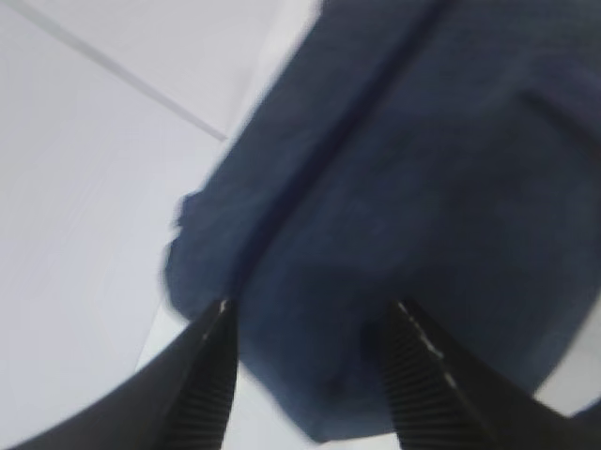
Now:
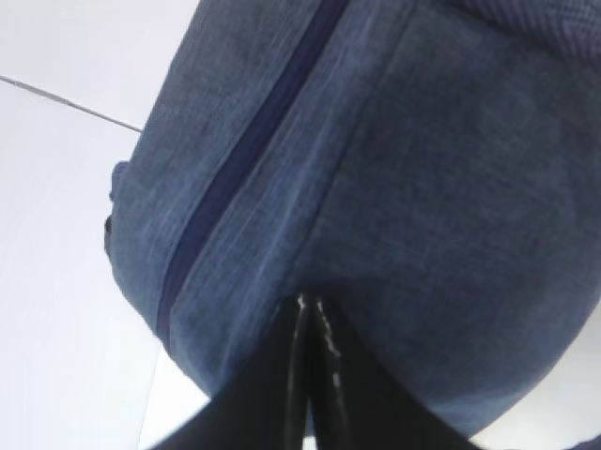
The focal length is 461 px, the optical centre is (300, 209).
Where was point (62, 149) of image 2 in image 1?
[93, 129]
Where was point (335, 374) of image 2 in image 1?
on the gripper
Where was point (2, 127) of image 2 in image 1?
[44, 102]
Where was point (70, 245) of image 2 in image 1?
[86, 218]
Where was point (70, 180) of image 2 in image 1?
[96, 158]
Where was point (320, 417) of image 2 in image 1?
on the gripper
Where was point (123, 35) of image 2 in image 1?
[162, 34]
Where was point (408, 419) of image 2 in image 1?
on the gripper
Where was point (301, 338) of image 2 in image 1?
on the gripper
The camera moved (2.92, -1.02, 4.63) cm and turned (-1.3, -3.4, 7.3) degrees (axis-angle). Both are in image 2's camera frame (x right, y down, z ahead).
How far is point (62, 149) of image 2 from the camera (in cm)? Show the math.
Match in image 1: (93, 129)
Lens distortion: small
Without the rotation = (93, 129) rotated by (1.3, 3.4, -7.3) degrees = (115, 145)
Parallax in x = 115 − 62 = 53 px
Pixels from centre = 115 − 300 = -185 px
Depth = (focal length × move right − pixels from centre × move ahead) / parallax = (461 × 2.92 − (-185) × 4.63) / 53 = (1346.12 − (-856.55)) / 53 = 2202.67 / 53 = 41.6 cm
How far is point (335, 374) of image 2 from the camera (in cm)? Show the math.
Match in image 1: it moves with the camera, so can't triangulate
Estimated depth ≈ 8.1 cm
